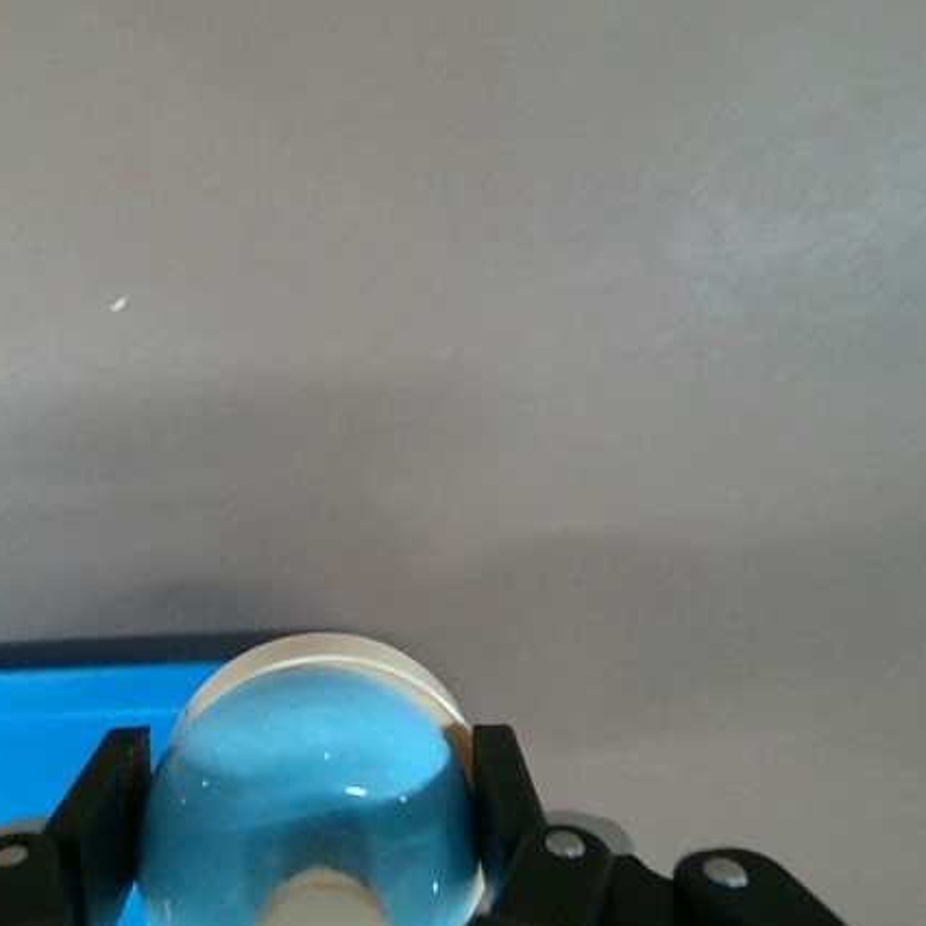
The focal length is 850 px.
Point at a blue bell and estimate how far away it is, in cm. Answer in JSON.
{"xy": [306, 822], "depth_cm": 12.4}
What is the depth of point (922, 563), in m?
0.236
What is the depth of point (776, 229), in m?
0.230
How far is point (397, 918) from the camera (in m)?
0.125
